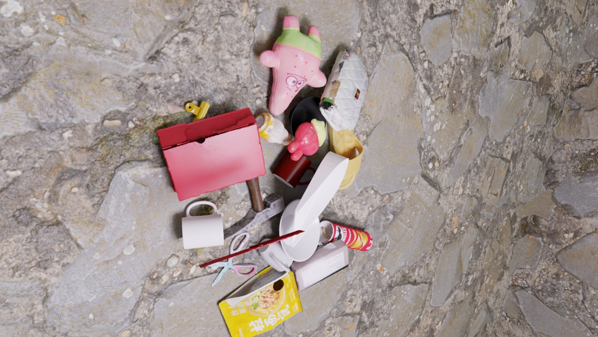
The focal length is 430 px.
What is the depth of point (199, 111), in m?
0.928
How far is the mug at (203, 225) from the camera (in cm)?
101.2
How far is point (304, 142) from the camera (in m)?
1.072
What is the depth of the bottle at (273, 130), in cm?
107.5
